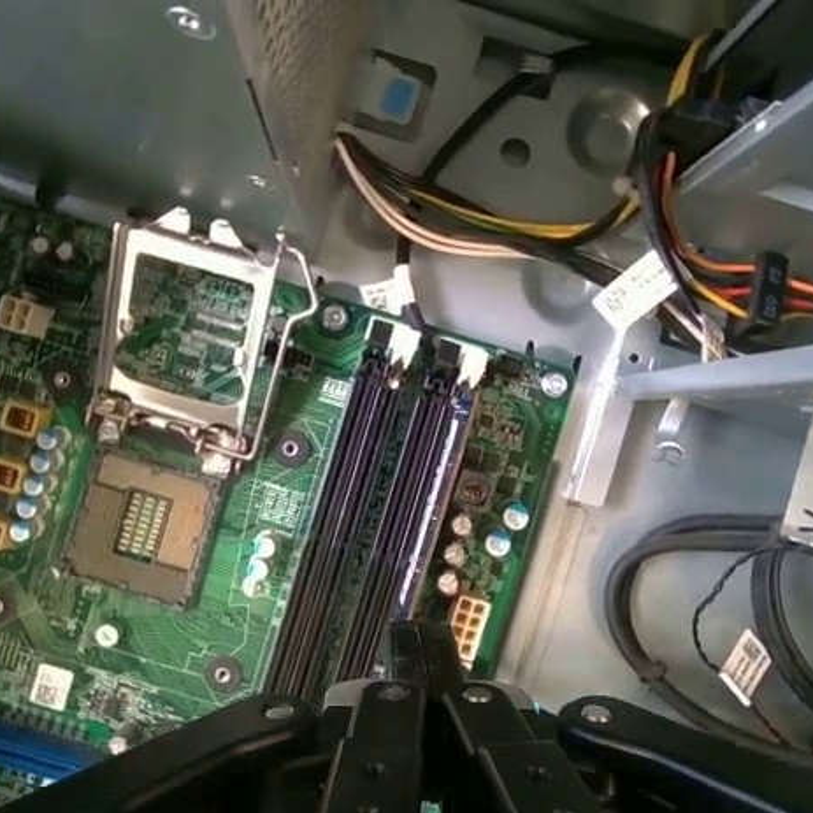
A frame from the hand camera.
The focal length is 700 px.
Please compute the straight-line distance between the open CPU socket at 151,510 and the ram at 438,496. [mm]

90 millimeters

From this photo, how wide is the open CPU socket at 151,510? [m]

0.040 meters

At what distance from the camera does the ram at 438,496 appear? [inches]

7.7 inches

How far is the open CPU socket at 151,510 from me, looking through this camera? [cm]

21.7 centimeters

